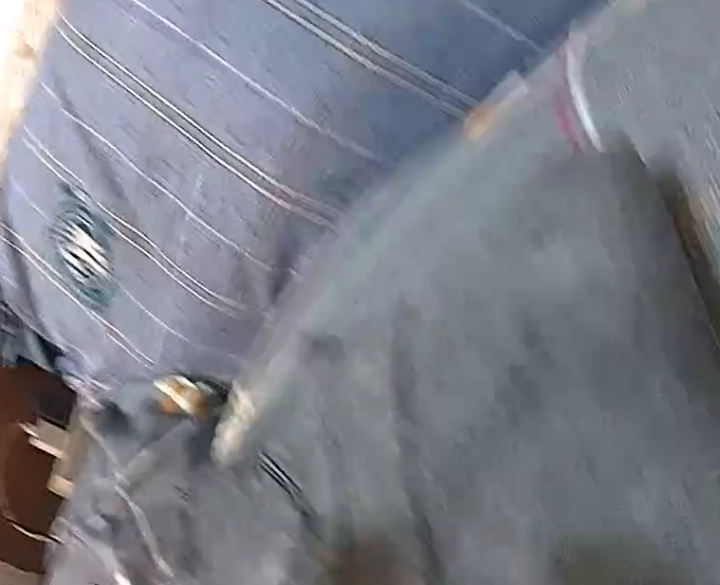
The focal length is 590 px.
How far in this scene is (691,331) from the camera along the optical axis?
0.437ft

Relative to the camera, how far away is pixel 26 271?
67.7cm

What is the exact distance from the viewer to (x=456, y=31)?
40.3 cm

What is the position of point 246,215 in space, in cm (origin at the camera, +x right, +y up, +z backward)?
(-10.7, 7.4, -54.0)

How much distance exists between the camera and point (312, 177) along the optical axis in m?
0.501

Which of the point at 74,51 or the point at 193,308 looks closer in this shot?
the point at 74,51

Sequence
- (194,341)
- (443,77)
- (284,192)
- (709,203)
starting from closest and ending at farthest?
(709,203)
(443,77)
(284,192)
(194,341)

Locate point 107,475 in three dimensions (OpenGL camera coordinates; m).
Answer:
(-0.335, -0.209, -0.680)

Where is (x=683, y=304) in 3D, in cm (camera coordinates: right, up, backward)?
(8.5, 0.0, -13.9)

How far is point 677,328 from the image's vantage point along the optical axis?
136mm

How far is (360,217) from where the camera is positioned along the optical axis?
512 mm

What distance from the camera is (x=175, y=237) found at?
576 mm

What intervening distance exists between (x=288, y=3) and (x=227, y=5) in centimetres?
5.6

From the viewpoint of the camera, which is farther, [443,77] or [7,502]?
[7,502]

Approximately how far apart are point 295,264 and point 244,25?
22.9cm

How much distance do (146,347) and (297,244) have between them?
261 mm

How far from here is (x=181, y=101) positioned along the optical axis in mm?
495

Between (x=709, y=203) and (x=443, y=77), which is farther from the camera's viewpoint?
(x=443, y=77)

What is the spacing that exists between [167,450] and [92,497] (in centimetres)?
16.5

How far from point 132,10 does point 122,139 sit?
12.8cm

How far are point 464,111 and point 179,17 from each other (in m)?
0.259

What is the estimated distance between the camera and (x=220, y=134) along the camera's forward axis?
0.502 metres

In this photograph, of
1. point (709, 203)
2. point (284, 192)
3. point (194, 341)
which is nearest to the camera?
point (709, 203)
